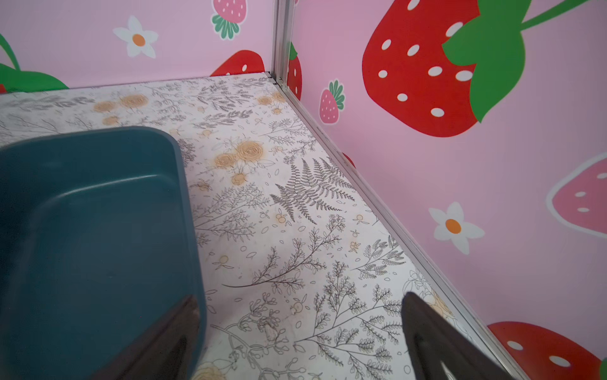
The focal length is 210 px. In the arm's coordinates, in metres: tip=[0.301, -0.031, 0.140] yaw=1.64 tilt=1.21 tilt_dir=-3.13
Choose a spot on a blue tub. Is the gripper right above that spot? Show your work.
Blue tub: at (100, 264)
Where the gripper would land: (278, 348)
Gap right in the image ~ -0.171 m
Gap up in the image ~ 0.058 m
Image right, in the arm's axes = (cos(yaw), sin(yaw)) = (cos(1.64), sin(1.64)) = (-0.069, 0.998)
Image up, in the arm's axes = (-sin(yaw), cos(yaw)) = (-0.998, -0.069)
Move = gap right * image right + gap up * image up = -0.171 * (-0.069, 0.998) + 0.058 * (-0.998, -0.069) = (-0.046, -0.175) m
Target = tip + move = (0.301, -0.031) + (-0.046, -0.175) = (0.255, -0.206) m
Distance to move = sqrt((-0.046)**2 + (-0.175)**2) = 0.181 m
Lined up (within 0.02 m)? 0.181 >= 0.02, so no
